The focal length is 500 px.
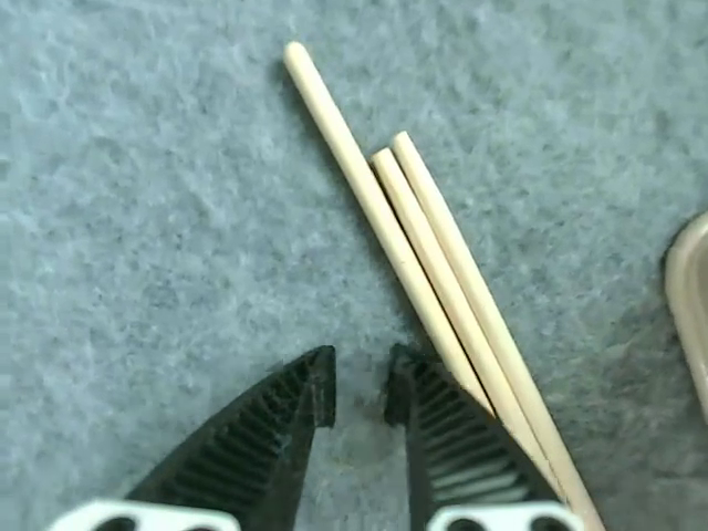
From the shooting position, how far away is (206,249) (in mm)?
115

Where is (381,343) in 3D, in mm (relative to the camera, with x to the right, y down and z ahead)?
(3, 19, 122)

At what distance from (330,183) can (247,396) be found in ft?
0.168

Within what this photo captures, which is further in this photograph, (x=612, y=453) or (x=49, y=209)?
(x=612, y=453)

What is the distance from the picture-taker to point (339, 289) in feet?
0.392

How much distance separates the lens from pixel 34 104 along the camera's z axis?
4.27 inches

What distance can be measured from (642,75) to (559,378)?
7.8 cm

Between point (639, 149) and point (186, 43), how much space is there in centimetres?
11.1

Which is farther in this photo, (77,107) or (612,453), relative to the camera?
(612,453)

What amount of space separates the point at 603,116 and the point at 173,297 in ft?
0.367

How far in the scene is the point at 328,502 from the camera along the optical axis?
0.407 ft

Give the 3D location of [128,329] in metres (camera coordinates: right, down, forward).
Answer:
(-0.055, 0.014, 0.115)

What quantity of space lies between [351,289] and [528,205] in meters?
0.048

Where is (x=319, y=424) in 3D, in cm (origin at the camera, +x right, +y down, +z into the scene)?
(-1.1, 3.6, 11.4)

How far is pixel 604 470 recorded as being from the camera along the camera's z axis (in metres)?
0.132

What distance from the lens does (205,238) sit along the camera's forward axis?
0.115 m

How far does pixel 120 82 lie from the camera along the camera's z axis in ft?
0.361

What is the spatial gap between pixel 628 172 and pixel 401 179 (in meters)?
0.058

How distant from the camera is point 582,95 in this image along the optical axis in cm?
12.2

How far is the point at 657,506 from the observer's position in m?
0.134
